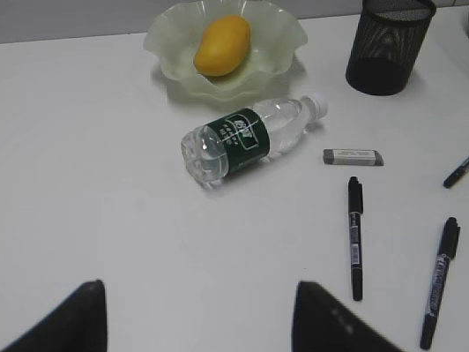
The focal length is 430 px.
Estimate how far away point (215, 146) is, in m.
0.433
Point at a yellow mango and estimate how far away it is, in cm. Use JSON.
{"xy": [225, 43], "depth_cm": 56.1}
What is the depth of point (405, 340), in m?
0.349
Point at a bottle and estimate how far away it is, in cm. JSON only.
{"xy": [268, 128], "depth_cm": 45.2}
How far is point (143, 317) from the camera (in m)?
0.371
